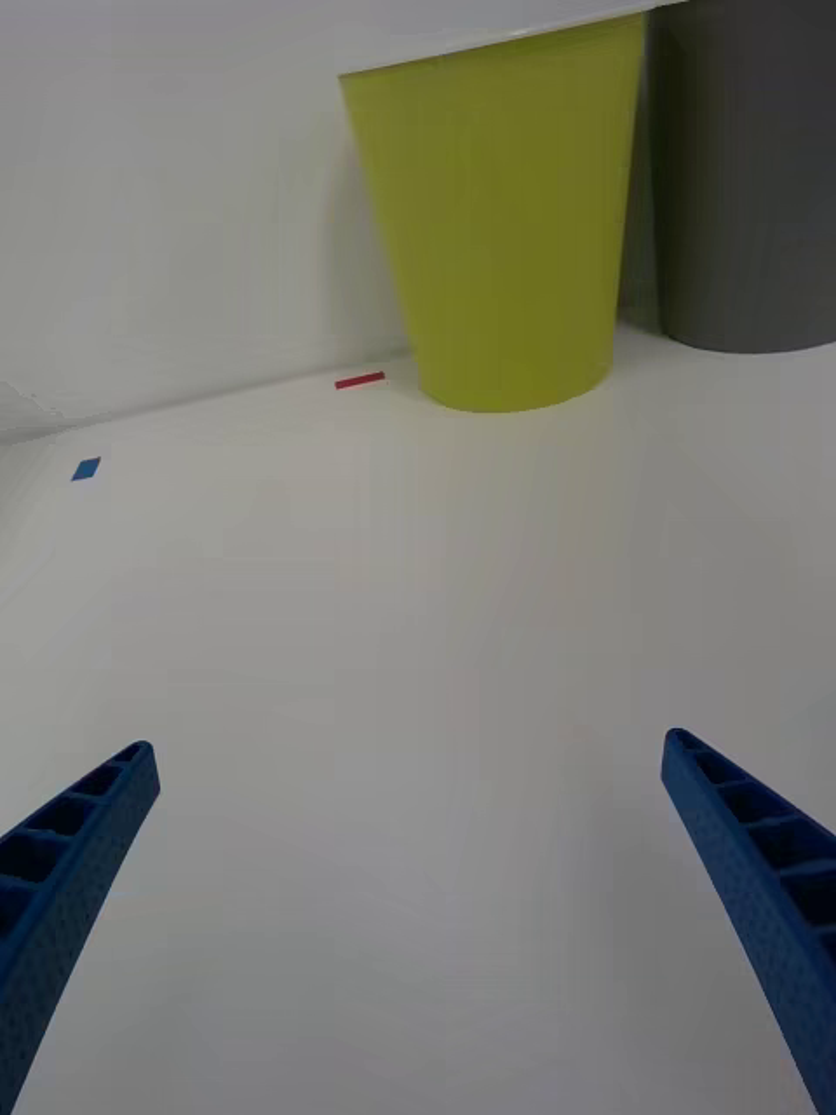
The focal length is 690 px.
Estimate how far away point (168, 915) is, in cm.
24.7
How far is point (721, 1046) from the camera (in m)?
0.189
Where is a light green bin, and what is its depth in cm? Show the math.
Location: (505, 229)
Edges: (492, 46), (566, 400)
Apparent size = √((566 − 492)² + (400 − 46)²) = 362 px
Actual size ≈ 23.2 cm
Distance = focal length × actual size / apparent size = 690 × 23.2 / 362 = 44.2 cm
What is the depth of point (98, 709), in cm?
33.9
